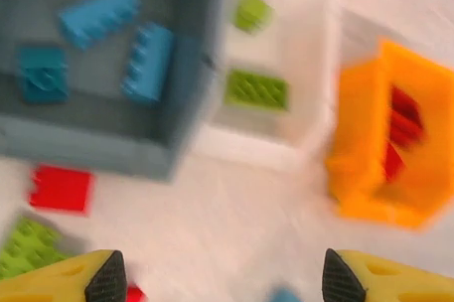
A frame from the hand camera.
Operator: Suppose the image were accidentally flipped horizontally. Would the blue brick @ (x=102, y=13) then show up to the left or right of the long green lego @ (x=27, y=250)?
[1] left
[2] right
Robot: [1]
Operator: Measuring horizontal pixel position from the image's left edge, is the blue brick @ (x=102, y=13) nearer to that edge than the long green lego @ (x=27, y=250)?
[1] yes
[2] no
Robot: [2]
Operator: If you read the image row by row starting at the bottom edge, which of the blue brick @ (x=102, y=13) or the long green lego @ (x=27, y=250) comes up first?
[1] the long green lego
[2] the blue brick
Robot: [1]
